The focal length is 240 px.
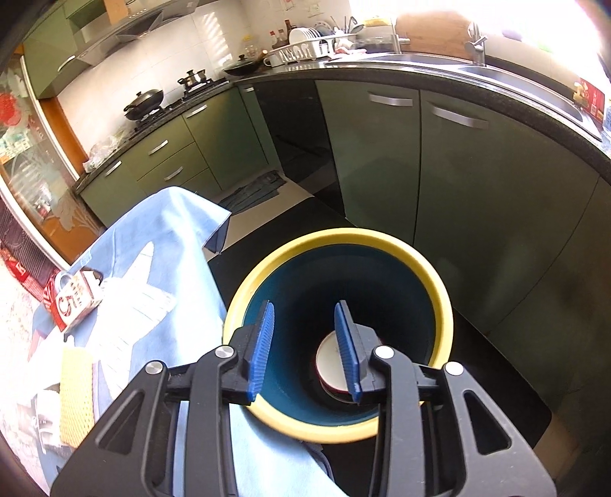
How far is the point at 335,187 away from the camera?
1.027 meters

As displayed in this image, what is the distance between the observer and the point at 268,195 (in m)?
1.538

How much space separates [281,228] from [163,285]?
1068 mm

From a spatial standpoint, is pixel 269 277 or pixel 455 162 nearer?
pixel 269 277

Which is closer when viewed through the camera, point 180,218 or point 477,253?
point 180,218

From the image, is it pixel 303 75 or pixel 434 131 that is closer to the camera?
pixel 434 131

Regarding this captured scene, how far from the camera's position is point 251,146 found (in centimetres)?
150.8

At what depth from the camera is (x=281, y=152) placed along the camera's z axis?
1319mm

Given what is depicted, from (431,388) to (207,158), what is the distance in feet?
5.349

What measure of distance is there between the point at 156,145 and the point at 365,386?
62.58 inches

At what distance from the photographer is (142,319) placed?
212mm

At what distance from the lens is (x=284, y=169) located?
4.813ft

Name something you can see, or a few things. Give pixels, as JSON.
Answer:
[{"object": "bin", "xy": [439, 283]}]

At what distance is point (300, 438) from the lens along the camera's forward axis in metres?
0.129

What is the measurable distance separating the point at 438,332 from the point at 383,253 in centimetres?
11.1

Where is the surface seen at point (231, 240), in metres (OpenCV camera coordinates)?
(-0.423, -0.062, 1.354)

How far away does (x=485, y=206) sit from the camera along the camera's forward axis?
406 mm

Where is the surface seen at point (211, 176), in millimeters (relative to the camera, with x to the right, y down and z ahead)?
(-623, -510, 1477)
